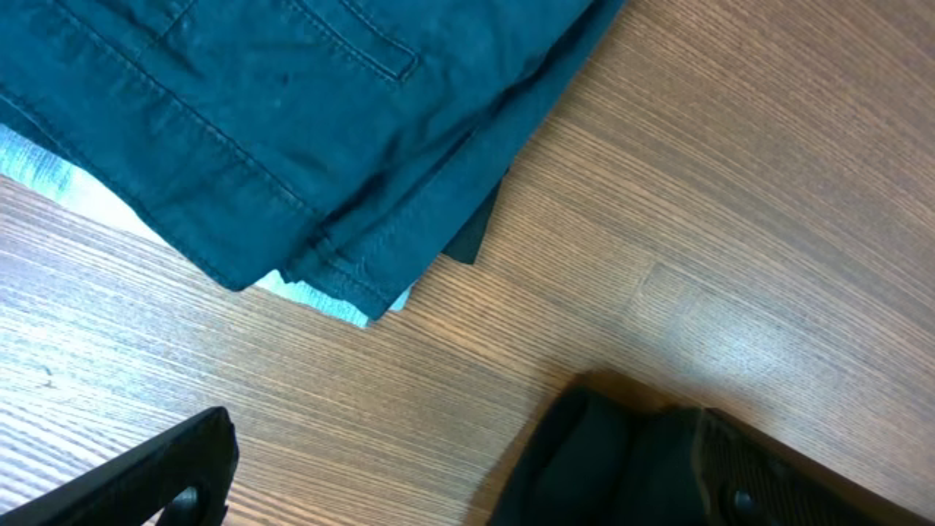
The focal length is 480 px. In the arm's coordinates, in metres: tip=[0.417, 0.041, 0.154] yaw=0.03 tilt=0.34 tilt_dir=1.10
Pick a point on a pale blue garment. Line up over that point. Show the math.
Pale blue garment: pixel (34, 167)
Where the gripper would land: (417, 277)
Offset right in the picture ≈ -0.163 m
Offset up in the picture ≈ 0.055 m
Picture right, in the arm's axes = (cos(yaw), sin(yaw)) = (cos(0.03), sin(0.03)) = (1.000, 0.030)
Picture up, in the arm's axes = (-sin(yaw), cos(yaw)) = (-0.030, 1.000)
Move = offset right × picture right + offset up × picture up = -0.163 × (1.000, 0.030) + 0.055 × (-0.030, 1.000) = (-0.165, 0.050) m
Goal = tip + move = (0.417, 0.041) + (-0.165, 0.050) = (0.252, 0.091) m
Length of the move = √((-0.165)² + 0.050²) = 0.172 m
Lined up before the move (within 0.02 m)? 0.172 ≥ 0.02, so no
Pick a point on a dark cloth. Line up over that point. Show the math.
Dark cloth: pixel (303, 129)
Where the gripper would land: (417, 277)
Offset right in the picture ≈ -0.043 m
Offset up in the picture ≈ 0.067 m
Picture right, in the arm's axes = (cos(yaw), sin(yaw)) = (cos(0.03), sin(0.03)) = (1.000, 0.030)
Picture up, in the arm's axes = (-sin(yaw), cos(yaw)) = (-0.030, 1.000)
Move = offset right × picture right + offset up × picture up = -0.043 × (1.000, 0.030) + 0.067 × (-0.030, 1.000) = (-0.045, 0.066) m
Goal = tip + move = (0.417, 0.041) + (-0.045, 0.066) = (0.372, 0.107) m
Length of the move = √((-0.045)² + 0.066²) = 0.080 m
Lined up before the move (within 0.02 m)? 0.080 ≥ 0.02, so no
